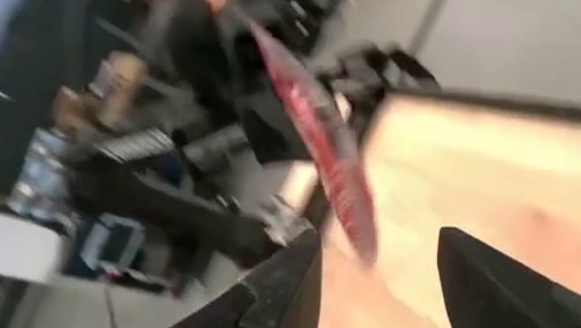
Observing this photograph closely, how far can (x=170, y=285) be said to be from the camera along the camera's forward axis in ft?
9.281

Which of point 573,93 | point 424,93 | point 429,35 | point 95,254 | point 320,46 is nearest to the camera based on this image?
point 424,93

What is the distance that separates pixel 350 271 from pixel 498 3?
1573 millimetres

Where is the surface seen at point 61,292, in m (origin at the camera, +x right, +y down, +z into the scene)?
(-2.706, 1.537, 5.322)

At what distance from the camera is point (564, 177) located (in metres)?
0.464

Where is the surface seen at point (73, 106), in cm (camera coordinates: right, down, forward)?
(-140.7, -37.4, 294.4)

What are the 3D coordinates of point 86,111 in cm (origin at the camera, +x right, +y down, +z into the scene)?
(-130.8, -33.6, 290.7)

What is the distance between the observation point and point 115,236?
8.304ft

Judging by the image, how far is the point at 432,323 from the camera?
0.532 meters

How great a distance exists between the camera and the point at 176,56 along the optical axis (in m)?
0.374

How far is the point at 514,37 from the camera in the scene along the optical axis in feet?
5.236

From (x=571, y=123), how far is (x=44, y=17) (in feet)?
14.139

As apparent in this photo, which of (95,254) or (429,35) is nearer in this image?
(429,35)

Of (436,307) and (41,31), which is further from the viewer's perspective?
(41,31)

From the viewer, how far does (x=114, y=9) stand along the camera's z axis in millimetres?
3989

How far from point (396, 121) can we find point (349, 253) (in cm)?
24.7

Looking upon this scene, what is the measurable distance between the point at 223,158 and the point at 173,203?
303 millimetres

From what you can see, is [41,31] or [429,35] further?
[41,31]

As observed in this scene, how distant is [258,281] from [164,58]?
0.336 metres

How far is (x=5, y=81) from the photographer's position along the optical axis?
3919 millimetres

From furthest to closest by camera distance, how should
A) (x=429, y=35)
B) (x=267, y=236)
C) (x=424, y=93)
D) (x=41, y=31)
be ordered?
(x=41, y=31) → (x=429, y=35) → (x=267, y=236) → (x=424, y=93)

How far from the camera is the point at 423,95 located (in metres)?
0.704
